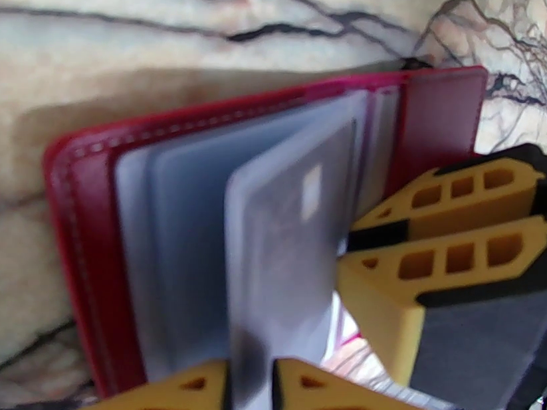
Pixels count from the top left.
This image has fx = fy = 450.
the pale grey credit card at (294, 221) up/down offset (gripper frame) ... up by 2.9 cm
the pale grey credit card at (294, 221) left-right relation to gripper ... right
